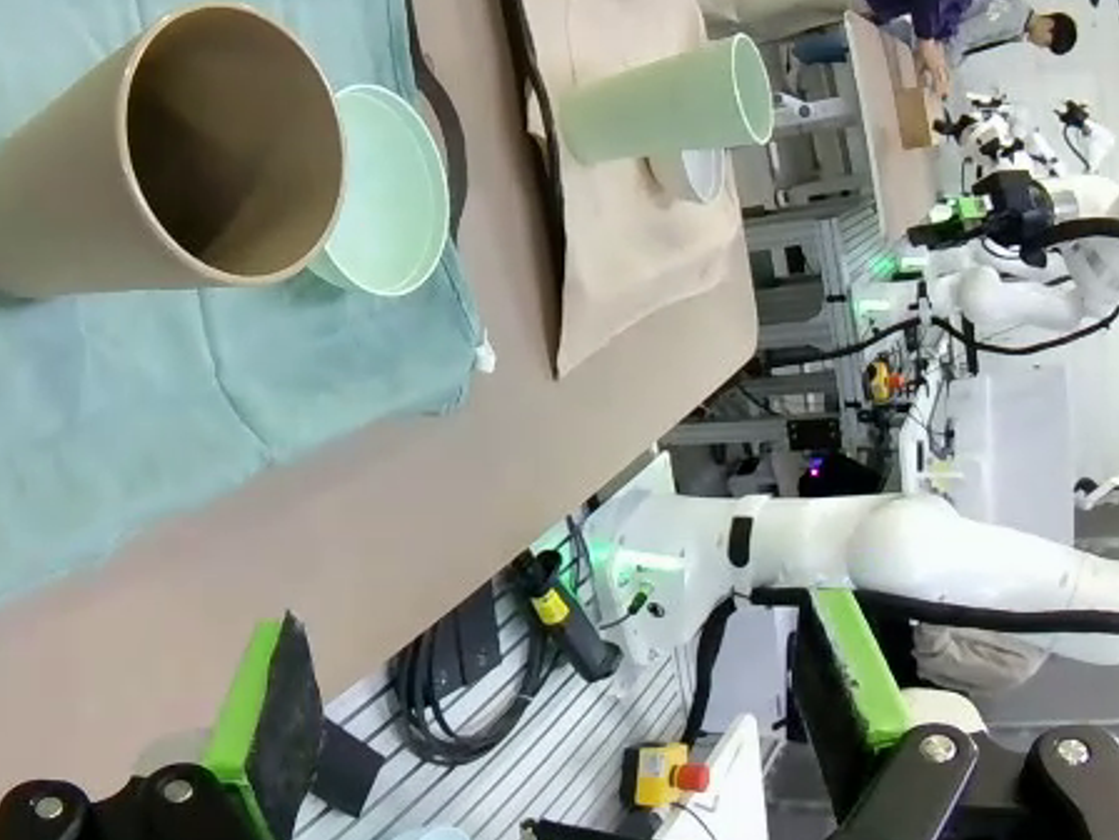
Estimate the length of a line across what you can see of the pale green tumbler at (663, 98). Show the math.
Actual span ≈ 7.1 cm
Endpoints: (660, 61), (669, 151)
Apparent span = √((669 − 660)² + (151 − 61)²) = 90 px
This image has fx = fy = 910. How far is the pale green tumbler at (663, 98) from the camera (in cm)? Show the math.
Depth = focal length × actual span ÷ apparent span = 910 × 7.1 ÷ 90 = 71.8 cm
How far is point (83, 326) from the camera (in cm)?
37.3
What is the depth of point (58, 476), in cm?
34.5
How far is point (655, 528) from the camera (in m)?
1.030
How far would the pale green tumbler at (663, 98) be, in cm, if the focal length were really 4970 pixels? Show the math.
Depth = focal length × actual span ÷ apparent span = 4970 × 7.1 ÷ 90 = 392.1 cm
